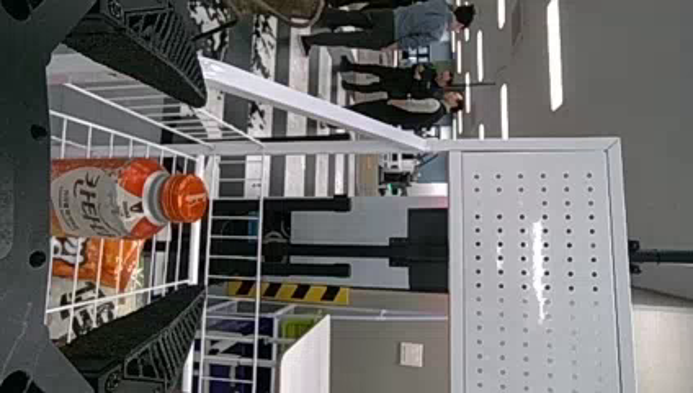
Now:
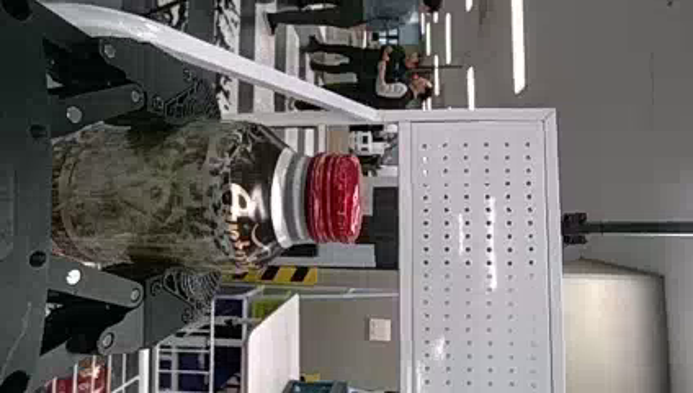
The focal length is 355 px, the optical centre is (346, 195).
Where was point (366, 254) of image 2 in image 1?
[400, 277]
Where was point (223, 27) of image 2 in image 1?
[260, 49]
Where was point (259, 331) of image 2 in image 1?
[289, 354]
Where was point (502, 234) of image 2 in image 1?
[562, 272]
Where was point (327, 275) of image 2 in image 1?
[359, 296]
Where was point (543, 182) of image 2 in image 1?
[608, 216]
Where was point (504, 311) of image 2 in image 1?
[566, 356]
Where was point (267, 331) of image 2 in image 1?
[297, 354]
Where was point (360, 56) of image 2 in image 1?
[391, 75]
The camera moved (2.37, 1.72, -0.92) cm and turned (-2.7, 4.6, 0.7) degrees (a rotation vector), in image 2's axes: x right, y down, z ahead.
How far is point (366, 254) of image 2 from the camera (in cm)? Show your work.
In image 1: (400, 277)
Lens distortion: small
Corrected for the turn = (400, 277) rotated by (2.7, -4.6, -0.7) degrees = (372, 258)
Disparity in x = 372 - 366 = 6 px, too small to triangulate
Depth by eye: about 214.6 cm
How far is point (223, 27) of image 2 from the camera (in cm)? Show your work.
In image 1: (260, 49)
Lens distortion: small
Corrected for the turn = (260, 49) rotated by (2.7, -4.6, -0.7) degrees = (225, 27)
Disparity in x = 225 - 223 = 2 px, too small to triangulate
Depth by eye: about 273.4 cm
